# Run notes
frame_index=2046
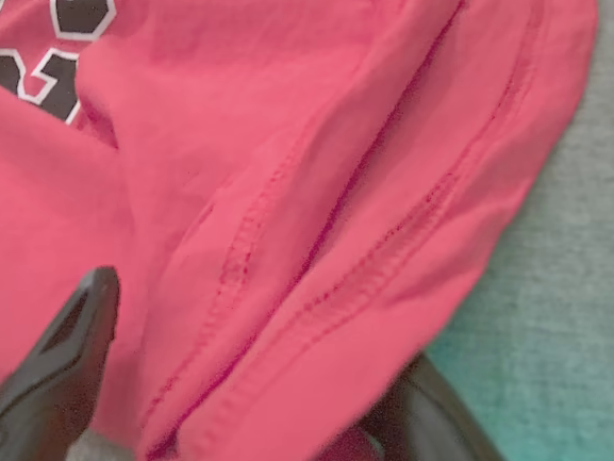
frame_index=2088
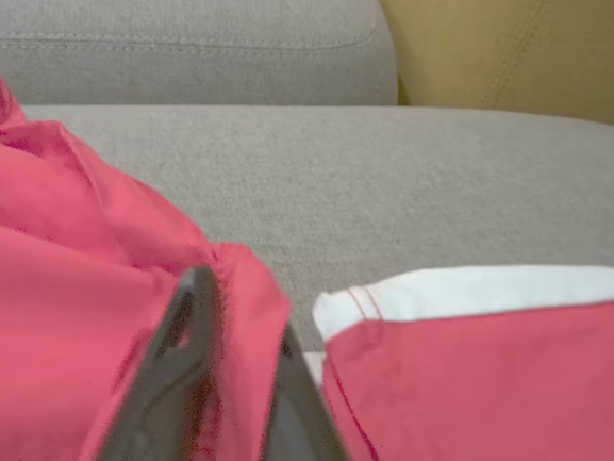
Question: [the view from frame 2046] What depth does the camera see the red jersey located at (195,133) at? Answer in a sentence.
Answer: The red jersey located at (195,133) appears at a camera distance of 12.9 cm.

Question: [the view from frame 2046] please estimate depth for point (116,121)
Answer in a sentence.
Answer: The distance between the camera and point (116,121) comes out to 13.1 cm.

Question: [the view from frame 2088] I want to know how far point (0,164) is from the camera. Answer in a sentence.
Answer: Point (0,164) sits 14.6 cm from the camera.

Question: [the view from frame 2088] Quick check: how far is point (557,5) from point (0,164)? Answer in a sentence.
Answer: The 3D distance between point (557,5) and point (0,164) comes to 38.7 cm.

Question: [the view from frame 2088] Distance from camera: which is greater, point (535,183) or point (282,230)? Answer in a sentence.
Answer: As for point (535,183) and point (282,230), the farther away is point (535,183).

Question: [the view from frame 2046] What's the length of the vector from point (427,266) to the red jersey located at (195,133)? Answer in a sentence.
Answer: In the real scene, point (427,266) and the red jersey located at (195,133) are separated by 6.5 cm, point to point.

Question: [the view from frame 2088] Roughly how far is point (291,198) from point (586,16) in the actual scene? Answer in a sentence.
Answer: The actual distance between point (291,198) and point (586,16) is close to 29.5 cm.

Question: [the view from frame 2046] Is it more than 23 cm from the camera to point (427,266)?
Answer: nope

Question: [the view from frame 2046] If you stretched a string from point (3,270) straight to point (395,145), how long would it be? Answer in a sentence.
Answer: The segment joining point (3,270) and point (395,145) has a length of 9.8 cm.

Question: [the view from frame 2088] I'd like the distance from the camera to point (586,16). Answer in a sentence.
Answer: Along the camera's viewing axis, point (586,16) is 39.4 cm out.

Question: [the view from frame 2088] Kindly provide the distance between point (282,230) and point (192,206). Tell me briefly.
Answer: Straight-line distance, point (282,230) to point (192,206): 3.7 cm.

